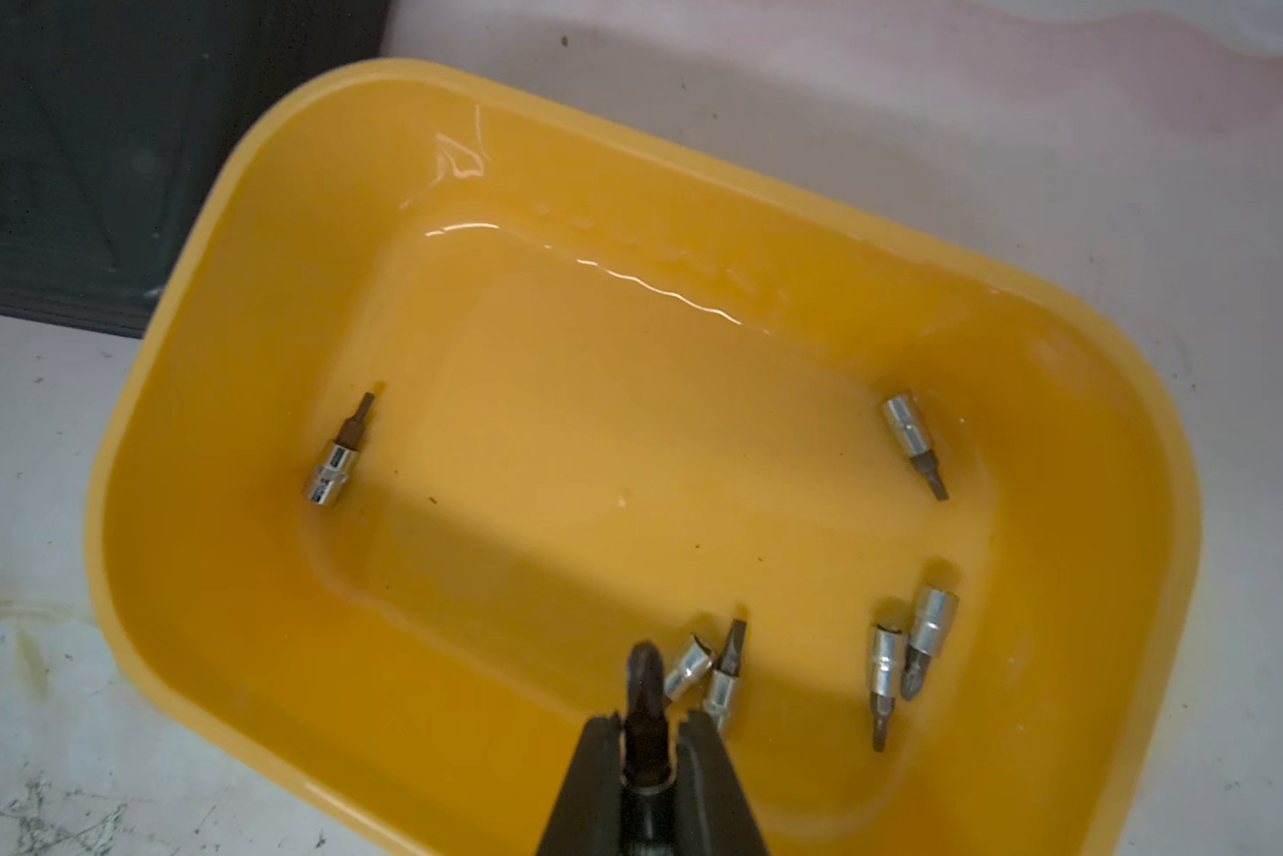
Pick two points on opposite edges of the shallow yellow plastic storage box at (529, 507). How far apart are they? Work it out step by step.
Physical size ≈ 24.2 cm
Edge pixels: (134, 366), (1149, 730)
Apparent size = sqrt((1149 - 134)^2 + (730 - 366)^2) = 1078 px
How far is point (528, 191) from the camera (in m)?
0.182
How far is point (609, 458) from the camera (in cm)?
19.7
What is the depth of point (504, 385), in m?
0.203
